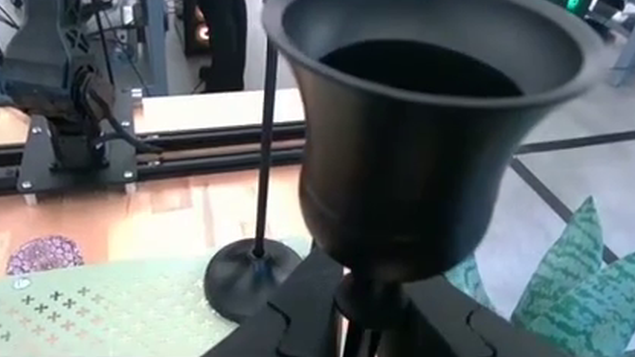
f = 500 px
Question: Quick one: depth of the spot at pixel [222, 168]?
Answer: I'd estimate 62.4 centimeters.

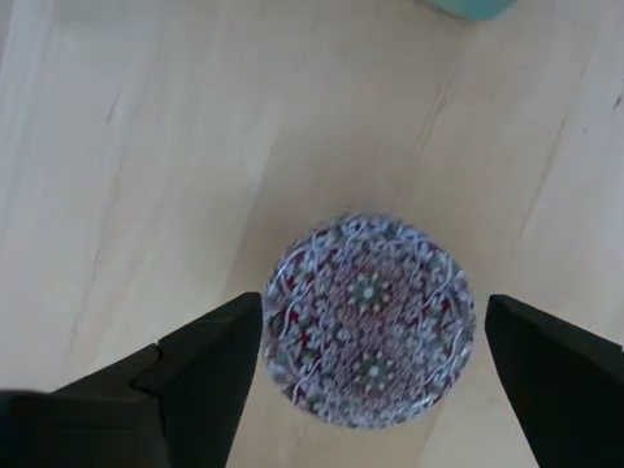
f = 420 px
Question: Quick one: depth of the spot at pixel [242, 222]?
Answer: I'd estimate 15.0 centimeters.

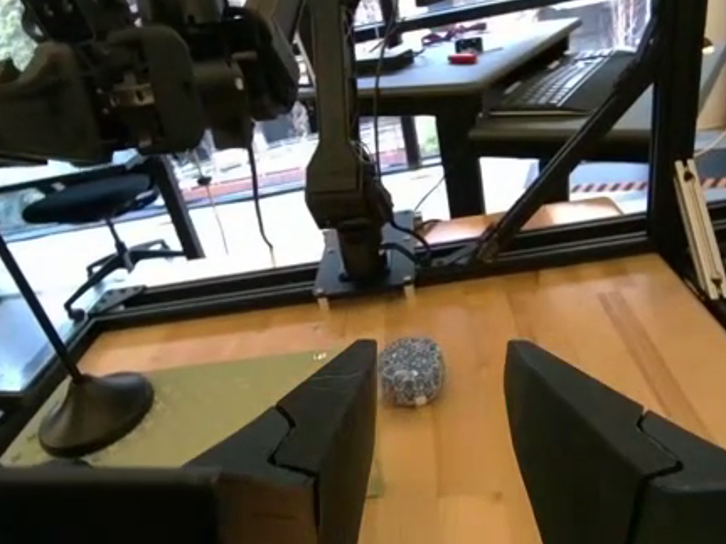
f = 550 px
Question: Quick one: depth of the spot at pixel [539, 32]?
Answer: I'd estimate 127.6 centimeters.

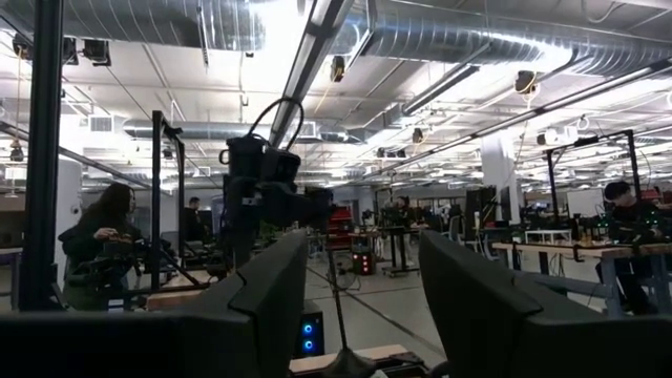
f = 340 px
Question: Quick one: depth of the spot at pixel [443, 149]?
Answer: I'd estimate 590.3 centimeters.

